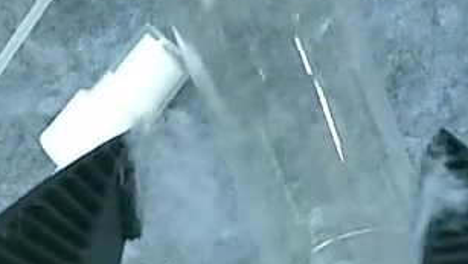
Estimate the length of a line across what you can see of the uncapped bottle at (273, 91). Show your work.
Actual size ≈ 4.5 cm
Edge pixels: (212, 113), (372, 56)
Size in the image = sqrt((372 - 212)^2 + (113 - 56)^2) = 170 px
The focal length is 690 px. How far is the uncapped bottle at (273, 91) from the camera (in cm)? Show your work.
Depth = focal length * actual size / size in the image = 690 * 4.5 / 170 = 18.3 cm
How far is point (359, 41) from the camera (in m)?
0.181
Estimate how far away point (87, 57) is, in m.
0.185
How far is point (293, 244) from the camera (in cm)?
18.9
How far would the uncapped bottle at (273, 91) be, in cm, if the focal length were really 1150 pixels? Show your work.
Depth = focal length * actual size / size in the image = 1150 * 4.5 / 170 = 30.4 cm
